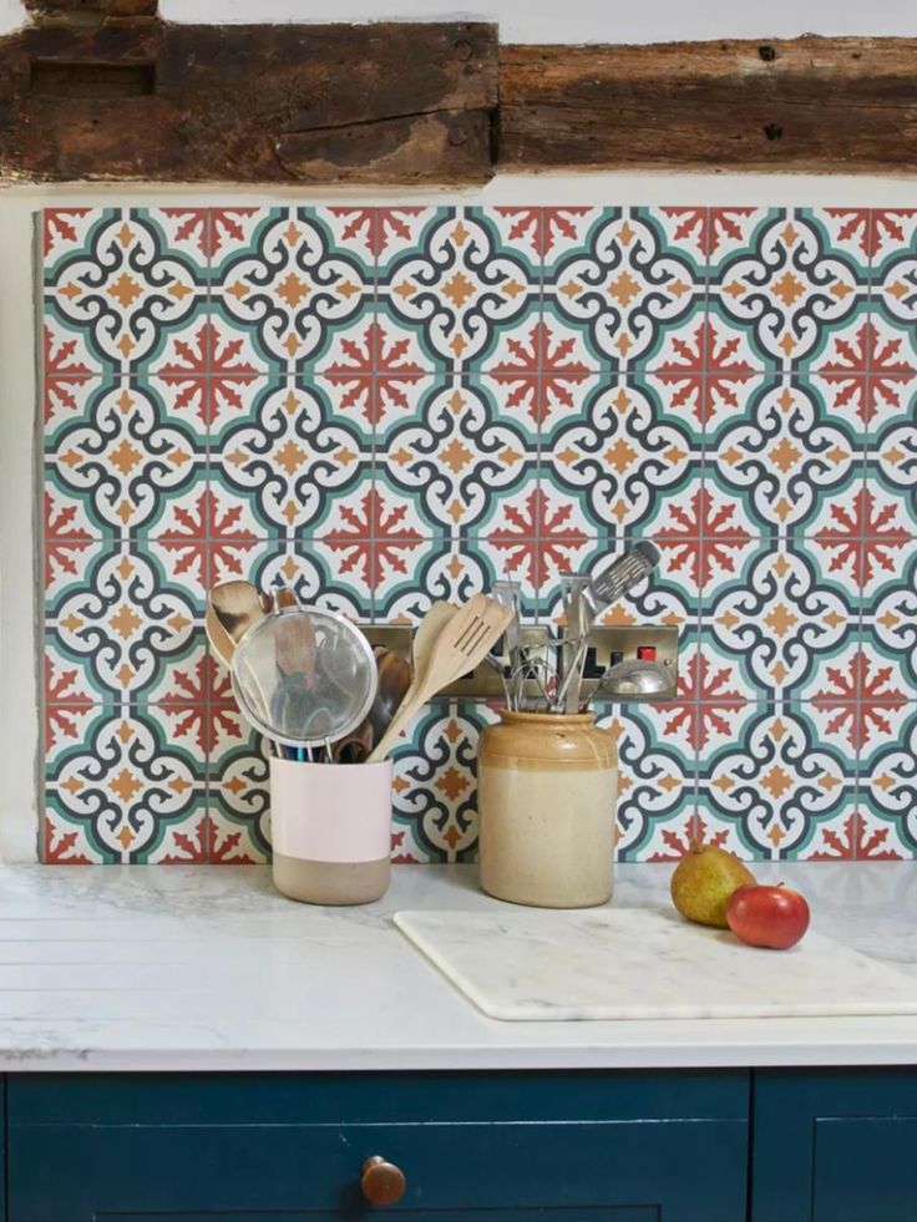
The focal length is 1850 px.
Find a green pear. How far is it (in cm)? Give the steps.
Pixel: (708, 883)
Endpoints: (690, 919), (724, 848)
Apparent span = sqrt((724 - 690)**2 + (919 - 848)**2) = 79 px
Physical span ~ 7.9 cm
Distance = focal length * physical span / apparent span = 1850 * 7.9 / 79 = 185.0 cm
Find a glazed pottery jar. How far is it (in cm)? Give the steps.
Pixel: (547, 810)
Endpoints: (542, 715), (552, 907)
Apparent span = sqrt((552 - 542)**2 + (907 - 715)**2) = 192 px
Physical span ~ 20.1 cm
Distance = focal length * physical span / apparent span = 1850 * 20.1 / 192 = 193.7 cm
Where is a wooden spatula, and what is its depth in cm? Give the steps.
Pixel: (446, 657)
Endpoints: (368, 761), (491, 598)
Apparent span = sqrt((491 - 368)**2 + (761 - 598)**2) = 204 px
Physical span ~ 21.6 cm
Distance = focal length * physical span / apparent span = 1850 * 21.6 / 204 = 195.9 cm
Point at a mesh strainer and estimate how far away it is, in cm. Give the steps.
Pixel: (304, 677)
Endpoints: (234, 655), (374, 698)
Apparent span = sqrt((374 - 234)**2 + (698 - 655)**2) = 146 px
Physical span ~ 15.3 cm
Distance = focal length * physical span / apparent span = 1850 * 15.3 / 146 = 193.9 cm
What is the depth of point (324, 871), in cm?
191.9
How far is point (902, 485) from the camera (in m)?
2.18
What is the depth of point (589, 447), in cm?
214.8
